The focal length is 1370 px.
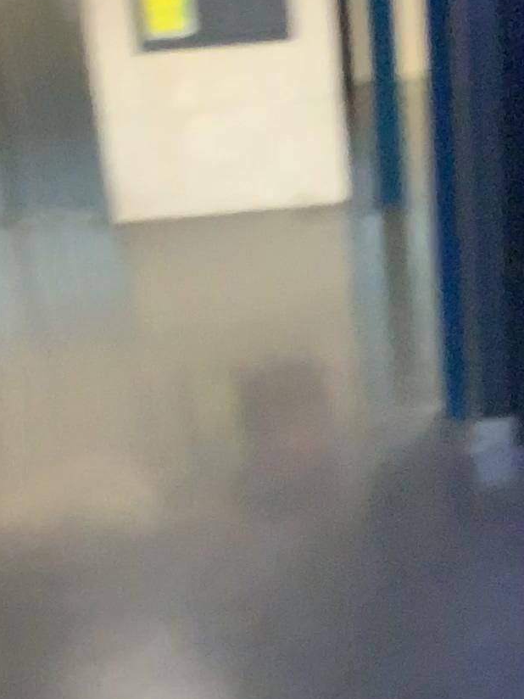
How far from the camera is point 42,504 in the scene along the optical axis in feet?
12.2

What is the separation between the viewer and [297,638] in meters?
2.86

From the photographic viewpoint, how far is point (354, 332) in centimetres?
498

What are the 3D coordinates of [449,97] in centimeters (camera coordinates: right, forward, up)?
(47, 341, 62)

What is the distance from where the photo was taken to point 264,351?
4.91 meters

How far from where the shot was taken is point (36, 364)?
5.02 metres

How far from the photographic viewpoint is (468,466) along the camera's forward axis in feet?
12.1

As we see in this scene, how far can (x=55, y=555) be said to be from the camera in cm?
338

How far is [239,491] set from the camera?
3674 mm

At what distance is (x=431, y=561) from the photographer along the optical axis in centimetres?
315
